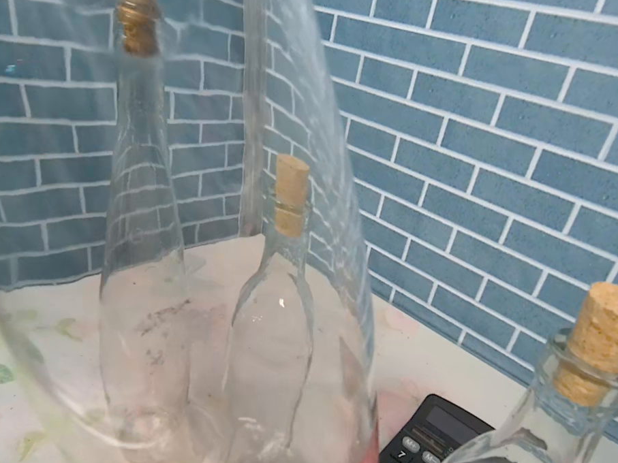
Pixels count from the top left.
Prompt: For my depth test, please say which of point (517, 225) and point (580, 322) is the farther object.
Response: point (517, 225)

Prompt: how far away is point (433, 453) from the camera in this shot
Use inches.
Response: 16.5 inches

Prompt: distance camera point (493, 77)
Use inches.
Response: 23.6 inches

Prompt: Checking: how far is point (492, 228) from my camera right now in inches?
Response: 24.5 inches

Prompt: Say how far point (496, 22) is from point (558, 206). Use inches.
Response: 8.5 inches

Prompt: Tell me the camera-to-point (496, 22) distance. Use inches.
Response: 23.1 inches

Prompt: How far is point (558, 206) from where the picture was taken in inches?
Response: 22.4 inches

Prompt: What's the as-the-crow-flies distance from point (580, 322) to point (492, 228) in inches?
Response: 19.2 inches

